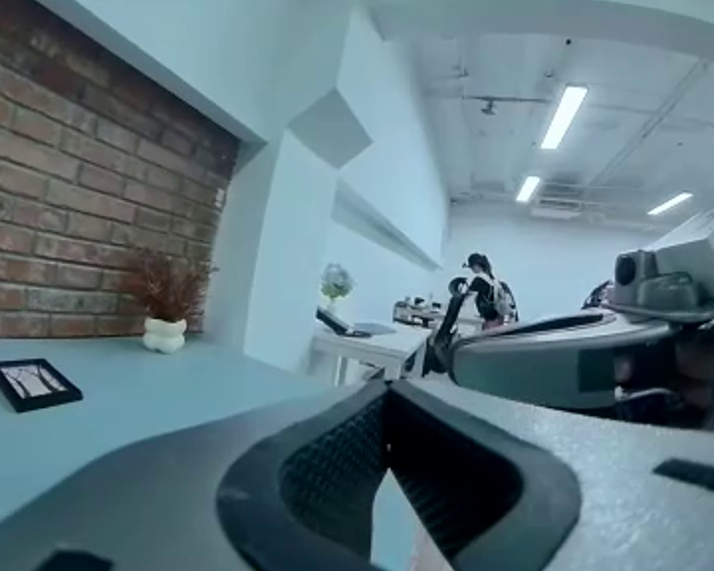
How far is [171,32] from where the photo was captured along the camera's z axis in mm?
504

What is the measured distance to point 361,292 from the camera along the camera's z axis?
2.46 m

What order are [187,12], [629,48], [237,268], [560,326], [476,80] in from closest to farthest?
1. [560,326]
2. [187,12]
3. [237,268]
4. [629,48]
5. [476,80]

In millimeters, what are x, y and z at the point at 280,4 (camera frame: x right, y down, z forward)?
(-295, -975, 774)

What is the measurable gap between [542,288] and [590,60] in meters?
3.43

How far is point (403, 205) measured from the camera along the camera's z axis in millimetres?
2502

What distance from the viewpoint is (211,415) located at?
19.18 inches

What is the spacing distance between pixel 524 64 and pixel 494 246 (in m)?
3.00

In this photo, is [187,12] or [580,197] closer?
[187,12]

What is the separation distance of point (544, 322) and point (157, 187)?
93.6 cm

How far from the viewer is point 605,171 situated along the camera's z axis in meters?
3.34

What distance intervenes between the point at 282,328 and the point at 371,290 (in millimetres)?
1620

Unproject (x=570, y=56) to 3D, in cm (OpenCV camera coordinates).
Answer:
(183.9, -192.5, 174.6)

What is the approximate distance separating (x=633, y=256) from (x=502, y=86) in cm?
319.0

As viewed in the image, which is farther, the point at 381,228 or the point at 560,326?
the point at 381,228

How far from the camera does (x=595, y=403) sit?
0.10 meters

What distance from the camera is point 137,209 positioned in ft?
2.30

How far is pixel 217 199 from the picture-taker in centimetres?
95.1

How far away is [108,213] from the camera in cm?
62.7

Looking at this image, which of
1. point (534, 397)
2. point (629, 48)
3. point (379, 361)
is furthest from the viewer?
point (629, 48)

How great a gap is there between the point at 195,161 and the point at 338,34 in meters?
0.67

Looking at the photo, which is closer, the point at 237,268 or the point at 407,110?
the point at 237,268

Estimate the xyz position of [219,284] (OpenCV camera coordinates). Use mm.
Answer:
(-462, 5, 975)
